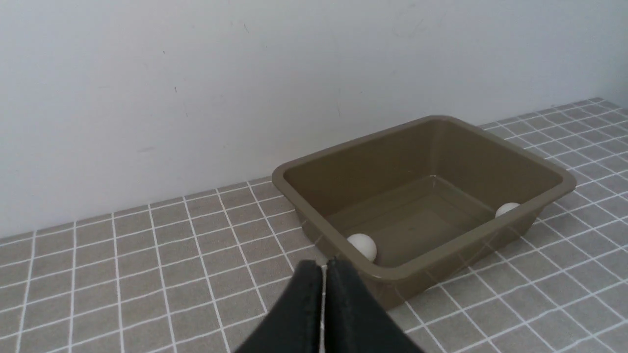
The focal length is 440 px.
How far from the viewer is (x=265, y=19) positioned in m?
0.558

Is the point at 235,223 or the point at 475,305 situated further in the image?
the point at 235,223

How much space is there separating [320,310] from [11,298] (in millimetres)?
524

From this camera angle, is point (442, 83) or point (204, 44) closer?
point (204, 44)

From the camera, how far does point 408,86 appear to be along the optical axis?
0.718 metres

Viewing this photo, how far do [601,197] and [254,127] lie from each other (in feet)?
1.692

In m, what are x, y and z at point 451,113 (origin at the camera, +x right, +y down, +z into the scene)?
(0.241, -0.123, 0.792)

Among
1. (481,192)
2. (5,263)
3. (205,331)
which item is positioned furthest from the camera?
(481,192)

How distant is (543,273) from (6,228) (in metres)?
0.659

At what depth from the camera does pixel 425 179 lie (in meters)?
0.680

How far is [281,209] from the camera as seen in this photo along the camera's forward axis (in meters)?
0.617

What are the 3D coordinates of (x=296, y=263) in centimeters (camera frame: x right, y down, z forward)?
(-2.4, 9.8, 52.9)

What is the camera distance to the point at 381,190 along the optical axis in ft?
2.109

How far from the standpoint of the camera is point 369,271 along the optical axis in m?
0.397

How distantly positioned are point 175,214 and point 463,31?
518 millimetres

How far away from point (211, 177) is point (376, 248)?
0.911 feet

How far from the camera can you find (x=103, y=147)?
56.2 cm

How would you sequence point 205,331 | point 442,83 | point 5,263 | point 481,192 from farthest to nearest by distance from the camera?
point 442,83
point 481,192
point 5,263
point 205,331

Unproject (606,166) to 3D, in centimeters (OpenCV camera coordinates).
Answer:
(47.2, -2.5, 72.4)

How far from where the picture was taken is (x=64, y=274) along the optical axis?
513 mm

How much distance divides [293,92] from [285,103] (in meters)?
0.019

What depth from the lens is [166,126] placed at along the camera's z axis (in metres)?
0.582

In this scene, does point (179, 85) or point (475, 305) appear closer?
point (475, 305)
